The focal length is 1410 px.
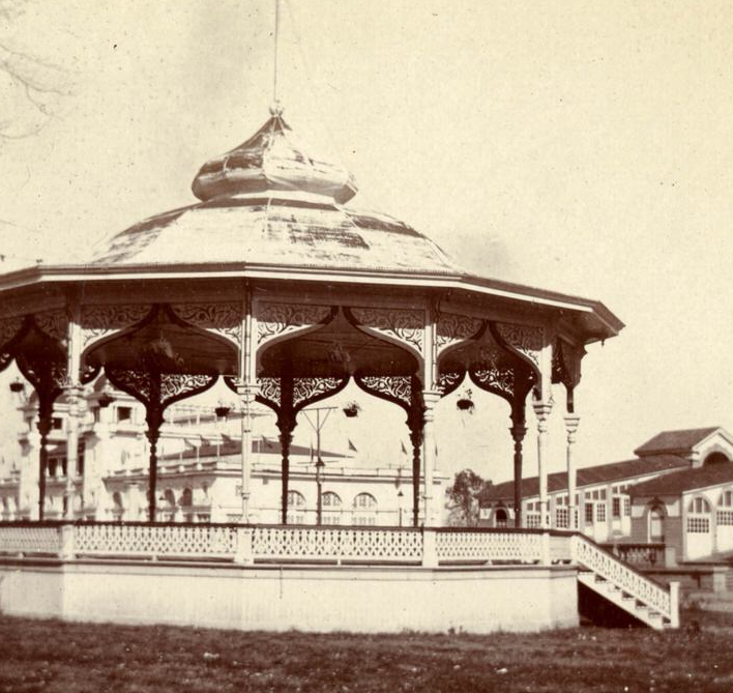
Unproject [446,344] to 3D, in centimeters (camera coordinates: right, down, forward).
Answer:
(146, -4, 2563)

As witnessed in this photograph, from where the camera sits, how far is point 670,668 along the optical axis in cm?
1922

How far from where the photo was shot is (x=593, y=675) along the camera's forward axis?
18.1 m

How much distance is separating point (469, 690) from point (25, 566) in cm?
1141

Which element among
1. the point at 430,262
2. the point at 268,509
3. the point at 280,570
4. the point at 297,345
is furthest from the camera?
the point at 268,509

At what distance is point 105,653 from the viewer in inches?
730

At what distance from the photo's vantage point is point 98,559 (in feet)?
80.5

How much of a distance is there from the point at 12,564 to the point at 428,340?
336 inches

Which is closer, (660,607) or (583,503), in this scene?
(660,607)

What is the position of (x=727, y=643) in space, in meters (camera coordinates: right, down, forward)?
(5.99, 4.93, 23.41)

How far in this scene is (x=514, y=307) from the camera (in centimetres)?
2649

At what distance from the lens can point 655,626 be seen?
88.8 ft

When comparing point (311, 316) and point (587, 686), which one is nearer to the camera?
point (587, 686)

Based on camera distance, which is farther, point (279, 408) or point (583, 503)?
point (583, 503)

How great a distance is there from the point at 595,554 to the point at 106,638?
10.8 metres

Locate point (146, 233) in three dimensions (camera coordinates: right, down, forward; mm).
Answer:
(-4392, -2253, 28162)

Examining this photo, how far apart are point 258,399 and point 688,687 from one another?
19.7 meters

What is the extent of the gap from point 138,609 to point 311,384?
12.1m

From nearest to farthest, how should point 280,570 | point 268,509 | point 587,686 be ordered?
point 587,686
point 280,570
point 268,509

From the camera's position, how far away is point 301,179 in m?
30.1

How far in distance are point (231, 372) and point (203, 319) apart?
1058 cm

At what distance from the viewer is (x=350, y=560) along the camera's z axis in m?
24.0

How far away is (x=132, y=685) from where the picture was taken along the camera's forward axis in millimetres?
15905
